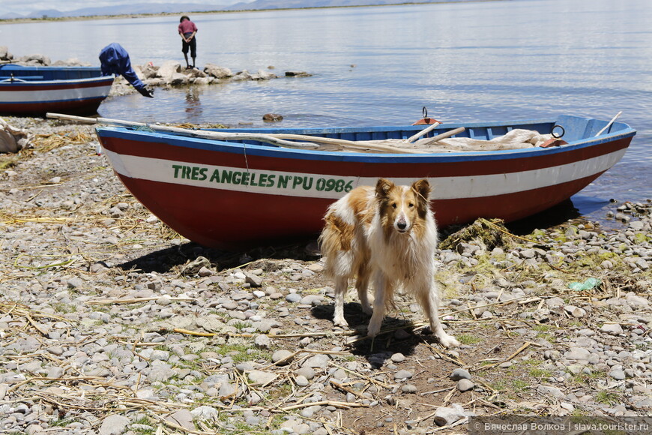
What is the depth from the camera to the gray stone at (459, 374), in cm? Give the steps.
Opposite edges: (450, 376), (470, 374)
Actual size across the line of sight ≈ 17.3 cm
Size in the image = √((470 − 450)² + (376 − 374)²) = 20 px
Focal length ≈ 620 px
Distance from the camera = focal length × actual size ÷ size in the image = 620 × 17.3 ÷ 20 = 536.3 cm
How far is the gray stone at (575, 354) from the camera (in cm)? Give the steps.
Opposite edges: (564, 353), (590, 356)
Actual size across the line of sight ≈ 23.2 cm
Size in the image = √((590 − 564)² + (356 − 353)²) = 26 px
Distance from the camera = focal length × actual size ÷ size in the image = 620 × 23.2 ÷ 26 = 553.2 cm
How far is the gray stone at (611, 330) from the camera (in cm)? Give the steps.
Opposite edges: (600, 330), (623, 330)
Actual size across the line of sight ≈ 22.0 cm
Size in the image = 623 − 600 = 23 px
Distance from the camera = focal length × actual size ÷ size in the image = 620 × 22.0 ÷ 23 = 593.0 cm
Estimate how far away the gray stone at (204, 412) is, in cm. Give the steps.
Opposite edges: (190, 412), (218, 412)
Actual size across the line of sight ≈ 20.5 cm
Size in the image = 218 − 190 = 28 px
Distance from the camera = focal length × actual size ÷ size in the image = 620 × 20.5 ÷ 28 = 453.9 cm
